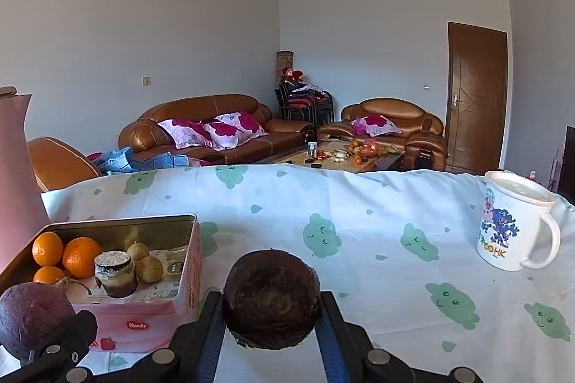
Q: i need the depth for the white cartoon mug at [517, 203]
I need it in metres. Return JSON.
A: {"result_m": 0.232}
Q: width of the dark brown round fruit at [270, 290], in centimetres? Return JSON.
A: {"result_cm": 3.6}
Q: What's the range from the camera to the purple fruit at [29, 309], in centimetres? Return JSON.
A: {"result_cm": 10.4}
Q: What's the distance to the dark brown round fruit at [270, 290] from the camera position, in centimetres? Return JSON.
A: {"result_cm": 10.8}
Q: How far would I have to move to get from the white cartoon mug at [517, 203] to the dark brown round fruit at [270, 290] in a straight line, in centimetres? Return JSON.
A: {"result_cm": 29.5}
